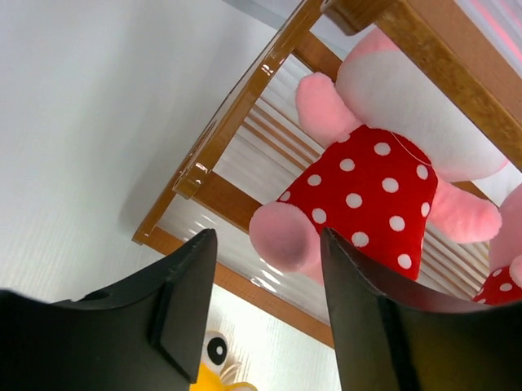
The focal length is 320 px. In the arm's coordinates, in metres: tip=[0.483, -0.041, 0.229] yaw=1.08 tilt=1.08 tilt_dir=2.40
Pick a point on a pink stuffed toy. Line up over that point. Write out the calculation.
Pink stuffed toy: at (395, 138)
Spot straight below the gripper: (262, 237)
Gap right in the image ≈ 0.067 m
Gap up in the image ≈ 0.051 m
Image right, in the arm's axes = (cos(yaw), sin(yaw)) = (cos(1.08), sin(1.08)) = (0.471, 0.882)
Image up, in the arm's axes = (-sin(yaw), cos(yaw)) = (-0.882, 0.471)
Move = gap right · image right + gap up · image up = 0.067 · (0.471, 0.882) + 0.051 · (-0.882, 0.471) = (-0.013, 0.083) m
New position = tip + move = (0.483, -0.041) + (-0.013, 0.083) = (0.470, 0.042) m
Distance to move = √((-0.013)² + 0.083²) = 0.084 m
Lined up already (within 0.02 m)? 0.084 ≥ 0.02, so no
